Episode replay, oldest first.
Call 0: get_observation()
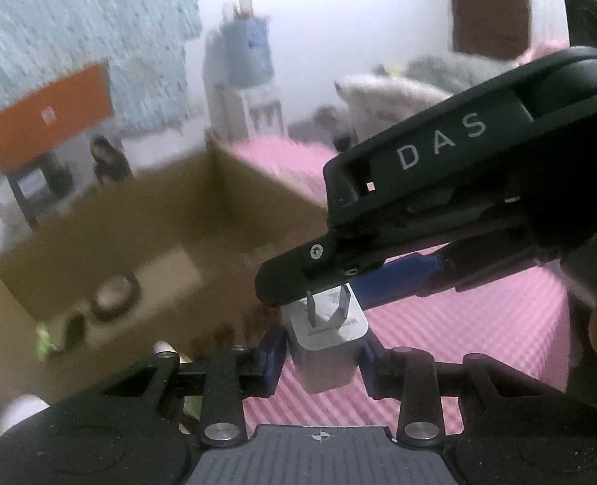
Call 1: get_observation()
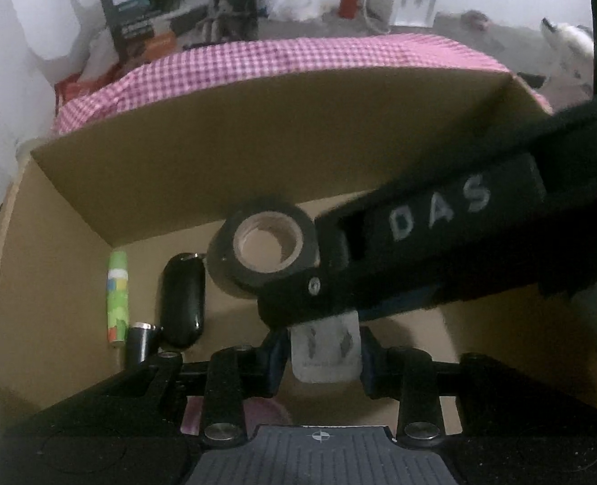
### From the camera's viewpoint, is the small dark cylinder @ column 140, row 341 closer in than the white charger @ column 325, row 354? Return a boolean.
False

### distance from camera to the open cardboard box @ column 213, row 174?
212 millimetres

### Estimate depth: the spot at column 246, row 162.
211 millimetres

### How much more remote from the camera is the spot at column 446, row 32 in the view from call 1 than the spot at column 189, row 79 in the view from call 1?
1063 millimetres

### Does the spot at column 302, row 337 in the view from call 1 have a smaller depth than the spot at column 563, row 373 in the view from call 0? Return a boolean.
True

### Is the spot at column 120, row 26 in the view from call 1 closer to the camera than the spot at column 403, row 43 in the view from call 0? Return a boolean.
True

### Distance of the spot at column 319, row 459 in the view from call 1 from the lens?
53 millimetres

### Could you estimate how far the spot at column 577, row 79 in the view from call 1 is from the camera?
437 millimetres

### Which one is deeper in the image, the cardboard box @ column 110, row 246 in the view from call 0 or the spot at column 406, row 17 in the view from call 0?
The spot at column 406, row 17 in the view from call 0

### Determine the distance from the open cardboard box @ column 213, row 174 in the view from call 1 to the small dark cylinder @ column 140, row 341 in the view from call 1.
115 millimetres

